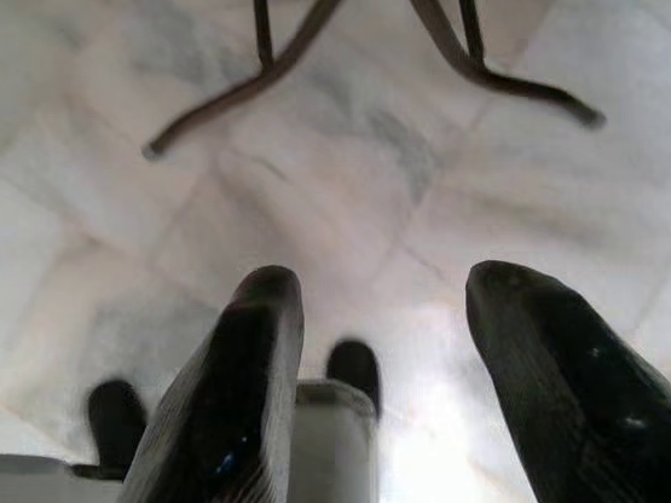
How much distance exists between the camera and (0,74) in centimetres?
82.9

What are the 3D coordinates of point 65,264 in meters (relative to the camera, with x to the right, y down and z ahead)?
(-0.376, 0.018, 0.681)

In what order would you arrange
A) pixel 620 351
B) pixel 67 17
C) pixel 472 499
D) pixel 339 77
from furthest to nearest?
pixel 67 17 > pixel 339 77 > pixel 472 499 > pixel 620 351

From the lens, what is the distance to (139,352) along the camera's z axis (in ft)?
2.161

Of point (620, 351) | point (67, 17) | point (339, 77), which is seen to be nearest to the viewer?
point (620, 351)

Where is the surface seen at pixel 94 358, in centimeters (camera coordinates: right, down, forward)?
(-32.4, 14.4, 65.9)

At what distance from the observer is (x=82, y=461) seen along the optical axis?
638mm

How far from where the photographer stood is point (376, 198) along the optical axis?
679 mm

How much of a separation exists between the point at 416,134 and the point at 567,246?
0.257 meters

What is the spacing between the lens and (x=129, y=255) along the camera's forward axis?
0.680m

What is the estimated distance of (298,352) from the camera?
0.297ft

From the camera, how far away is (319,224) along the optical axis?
67.6 cm

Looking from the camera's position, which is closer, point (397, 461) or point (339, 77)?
point (397, 461)

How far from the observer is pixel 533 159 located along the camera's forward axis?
681 mm

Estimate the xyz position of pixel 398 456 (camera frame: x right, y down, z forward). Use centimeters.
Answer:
(8.1, 26.2, 62.5)

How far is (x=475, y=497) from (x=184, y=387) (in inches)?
25.78

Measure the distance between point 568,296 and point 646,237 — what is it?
0.703m

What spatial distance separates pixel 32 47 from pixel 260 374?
1.001 m

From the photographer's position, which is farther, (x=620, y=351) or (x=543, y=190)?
(x=543, y=190)

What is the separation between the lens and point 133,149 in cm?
71.8

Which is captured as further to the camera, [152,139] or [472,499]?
[152,139]

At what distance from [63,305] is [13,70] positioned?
450 mm

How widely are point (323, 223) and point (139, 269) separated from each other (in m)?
0.262
